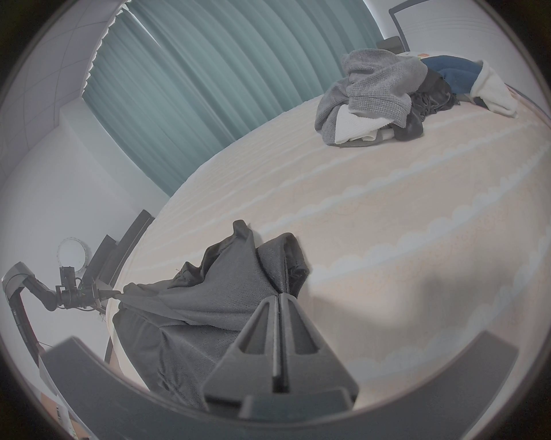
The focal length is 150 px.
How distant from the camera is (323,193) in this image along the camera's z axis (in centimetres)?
17.7

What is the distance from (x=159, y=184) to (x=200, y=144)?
117.9 centimetres

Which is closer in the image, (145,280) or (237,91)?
(145,280)

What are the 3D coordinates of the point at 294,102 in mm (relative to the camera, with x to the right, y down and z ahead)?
(167, -1033, 1090)

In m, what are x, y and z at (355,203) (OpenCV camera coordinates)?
(0.084, -0.018, 0.143)

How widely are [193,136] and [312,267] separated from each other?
1.890m

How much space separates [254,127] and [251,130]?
42 mm

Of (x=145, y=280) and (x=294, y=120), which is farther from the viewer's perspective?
(x=294, y=120)

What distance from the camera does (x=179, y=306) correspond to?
0.505 ft

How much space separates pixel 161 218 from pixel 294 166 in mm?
870

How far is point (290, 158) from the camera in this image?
293mm

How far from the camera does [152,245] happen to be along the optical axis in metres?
0.501

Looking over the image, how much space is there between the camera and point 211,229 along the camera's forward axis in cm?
27.5

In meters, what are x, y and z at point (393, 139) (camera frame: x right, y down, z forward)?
(0.178, -0.121, 0.169)

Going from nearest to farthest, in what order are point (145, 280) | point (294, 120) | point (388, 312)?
1. point (388, 312)
2. point (145, 280)
3. point (294, 120)

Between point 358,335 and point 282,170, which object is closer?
point 358,335

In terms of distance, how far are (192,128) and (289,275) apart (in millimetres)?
1865

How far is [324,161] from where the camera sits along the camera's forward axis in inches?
8.77

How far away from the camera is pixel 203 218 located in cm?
33.6

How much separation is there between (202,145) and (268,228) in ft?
5.841

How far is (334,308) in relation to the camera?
94 mm

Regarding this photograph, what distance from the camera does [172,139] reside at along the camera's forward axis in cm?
145.7

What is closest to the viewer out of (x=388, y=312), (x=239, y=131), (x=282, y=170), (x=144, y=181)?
(x=388, y=312)
